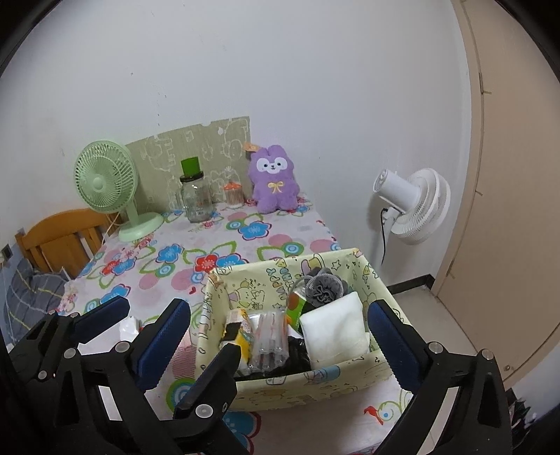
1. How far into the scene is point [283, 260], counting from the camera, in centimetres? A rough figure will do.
About 27 cm
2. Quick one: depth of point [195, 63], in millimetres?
About 479 mm
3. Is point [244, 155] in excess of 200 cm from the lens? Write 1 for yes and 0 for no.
0
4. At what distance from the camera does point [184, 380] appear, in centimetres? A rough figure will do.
About 22 cm
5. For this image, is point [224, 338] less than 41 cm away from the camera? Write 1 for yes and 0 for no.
1
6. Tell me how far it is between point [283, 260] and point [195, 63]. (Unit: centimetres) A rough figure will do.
About 69 cm
